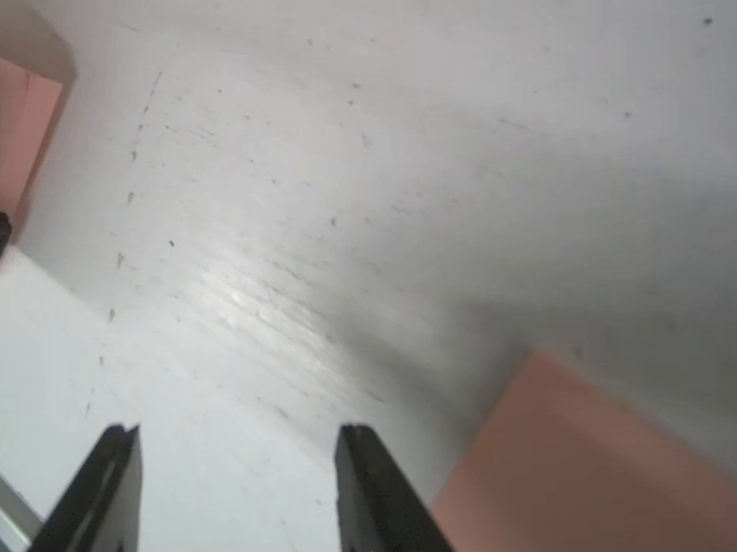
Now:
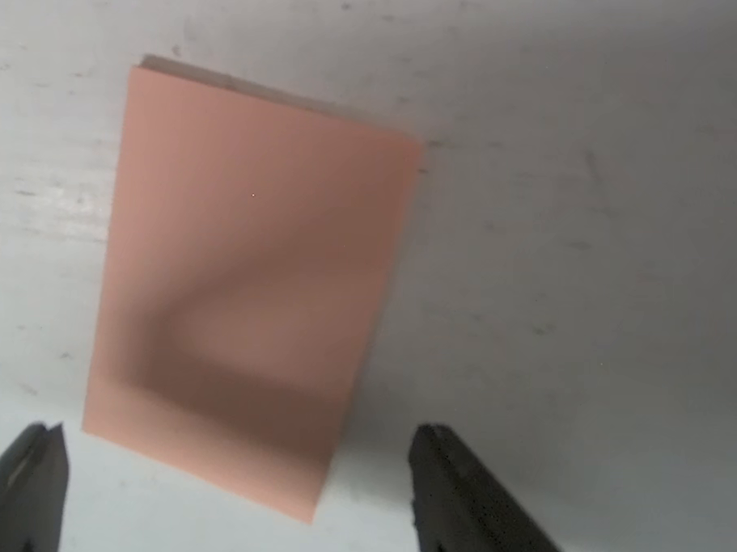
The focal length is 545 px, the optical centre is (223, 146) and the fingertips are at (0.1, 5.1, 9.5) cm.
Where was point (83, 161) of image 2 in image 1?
[440, 395]
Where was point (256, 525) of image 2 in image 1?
out of view
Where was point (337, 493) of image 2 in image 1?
out of view
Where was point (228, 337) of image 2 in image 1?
out of view
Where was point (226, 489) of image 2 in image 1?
out of view
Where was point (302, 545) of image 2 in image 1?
out of view
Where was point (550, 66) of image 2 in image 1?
out of view
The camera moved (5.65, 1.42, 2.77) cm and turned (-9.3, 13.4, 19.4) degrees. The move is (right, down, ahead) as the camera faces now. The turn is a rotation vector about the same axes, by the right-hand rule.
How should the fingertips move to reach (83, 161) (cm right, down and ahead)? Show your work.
In image 1: (440, 395)
Lens distortion: small
Without the rotation = (440, 395) rotated by (9.3, -13.4, -19.4) degrees = (345, 228)
Shift in x = 345 − 83 = 262 px
Pixels from centre = 345 − 223 = 122 px
Depth = (focal length × move right − pixels from centre × move ahead) / shift = (545 × 5.65 − 122 × 2.77) / 262 = (3079.25 − 337.94) / 262 = 2741.31 / 262 = 10.5 cm
Right of the camera = (x − centre x) × depth / focal length = (83 − 223) × 10.5 / 545 = -2.7 cm
Down from the camera = (y − centre y) × depth / focal length = (161 − 146) × 10.5 / 545 = 0.3 cm
From the fingertips = (right, down, depth) − fingertips = (-2.7, 0.3, 10.5) − (0.1, 5.1, 9.5) = (-2.8, -4.8, 1.0) cm
Between the fingers? no
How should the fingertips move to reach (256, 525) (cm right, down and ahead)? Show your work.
In image 1: out of view, so can't triangulate
Depth by eye ≈ 11.9 cm
Right of the camera ≈ 0.7 cm
Down from the camera ≈ 7.7 cm
From the fingertips = (right, down, depth) − fingertips = (0.7, 7.7, 11.9) − (0.1, 5.1, 9.5) = (0.6, 2.6, 2.4) cm
Between the fingers? no
